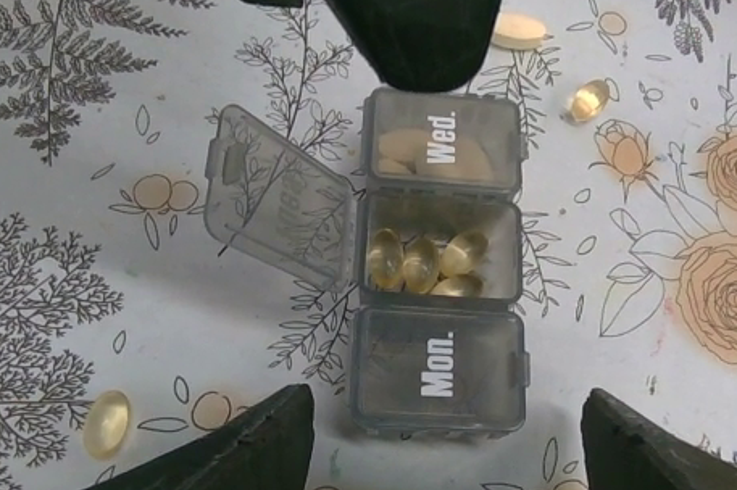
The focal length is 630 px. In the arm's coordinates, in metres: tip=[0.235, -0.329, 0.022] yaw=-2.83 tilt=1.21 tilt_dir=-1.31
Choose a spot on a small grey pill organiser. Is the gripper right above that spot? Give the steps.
Small grey pill organiser: pixel (437, 361)
Where the gripper would land: (444, 404)
Offset right in the picture ≈ -0.003 m
Offset up in the picture ≈ 0.006 m
Picture right, in the arm's axes = (cos(yaw), sin(yaw)) = (cos(-2.83), sin(-2.83)) = (-0.952, -0.307)
Picture up, in the arm's axes = (-sin(yaw), cos(yaw)) = (0.307, -0.952)
Move = offset right × picture right + offset up × picture up = -0.003 × (-0.952, -0.307) + 0.006 × (0.307, -0.952) = (0.005, -0.005) m
Goal = tip + move = (0.235, -0.329) + (0.005, -0.005) = (0.240, -0.334) m
Distance to move = √(0.005² + (-0.005)²) = 0.007 m
Lined up (within 0.02 m)? 0.007 < 0.02, so yes
